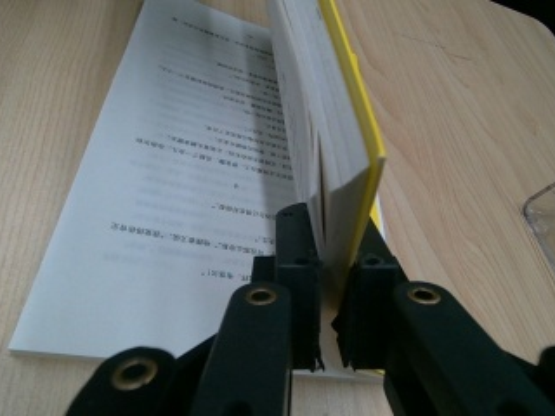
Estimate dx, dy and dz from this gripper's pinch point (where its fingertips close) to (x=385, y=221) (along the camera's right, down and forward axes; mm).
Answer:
(50, -1, 104)

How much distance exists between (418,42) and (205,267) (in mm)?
307

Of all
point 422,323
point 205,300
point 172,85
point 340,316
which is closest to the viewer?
point 422,323

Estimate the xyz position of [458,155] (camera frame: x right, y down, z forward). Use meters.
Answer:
(0.135, -0.039, 0.276)

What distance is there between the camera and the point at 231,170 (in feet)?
0.644

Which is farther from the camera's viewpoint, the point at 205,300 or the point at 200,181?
the point at 200,181

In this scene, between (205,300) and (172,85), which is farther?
(172,85)

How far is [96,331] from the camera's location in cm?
13.7

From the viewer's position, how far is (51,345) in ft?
0.428

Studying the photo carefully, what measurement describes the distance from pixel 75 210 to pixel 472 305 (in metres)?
0.205

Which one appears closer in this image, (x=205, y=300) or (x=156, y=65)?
(x=205, y=300)

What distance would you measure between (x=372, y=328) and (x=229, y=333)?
3.4cm

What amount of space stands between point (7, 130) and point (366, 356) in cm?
17.6

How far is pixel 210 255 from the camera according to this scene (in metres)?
0.167

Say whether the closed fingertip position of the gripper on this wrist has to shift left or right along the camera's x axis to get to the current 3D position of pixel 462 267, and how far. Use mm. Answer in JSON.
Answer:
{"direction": "right", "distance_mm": 96}

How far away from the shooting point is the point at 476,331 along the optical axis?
0.198ft

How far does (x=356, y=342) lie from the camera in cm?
8.0

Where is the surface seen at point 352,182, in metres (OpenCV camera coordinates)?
(0.014, -0.005, 0.070)

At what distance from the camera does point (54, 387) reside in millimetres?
126

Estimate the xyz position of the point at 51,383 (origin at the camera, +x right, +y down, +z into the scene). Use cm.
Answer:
(-7.5, 5.9, 12.6)

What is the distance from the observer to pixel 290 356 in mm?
61

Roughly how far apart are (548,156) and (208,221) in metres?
0.312

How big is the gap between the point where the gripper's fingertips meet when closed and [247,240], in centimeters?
7.0

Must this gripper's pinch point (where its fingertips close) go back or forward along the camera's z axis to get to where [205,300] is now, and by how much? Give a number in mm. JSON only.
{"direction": "forward", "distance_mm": 43}

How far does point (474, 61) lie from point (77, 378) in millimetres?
414

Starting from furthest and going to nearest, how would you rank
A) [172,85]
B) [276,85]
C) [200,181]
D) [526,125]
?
[526,125]
[276,85]
[172,85]
[200,181]

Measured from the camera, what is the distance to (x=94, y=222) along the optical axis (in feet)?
0.521
